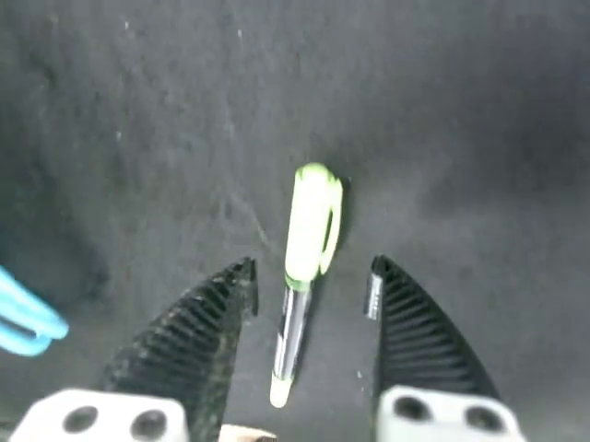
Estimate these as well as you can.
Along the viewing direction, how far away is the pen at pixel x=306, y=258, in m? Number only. 0.145
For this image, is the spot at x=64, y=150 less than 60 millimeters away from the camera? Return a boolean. false
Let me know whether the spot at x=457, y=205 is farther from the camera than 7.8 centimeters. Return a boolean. true
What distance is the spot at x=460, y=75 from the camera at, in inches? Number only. 4.4
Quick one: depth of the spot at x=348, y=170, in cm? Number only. 13.3
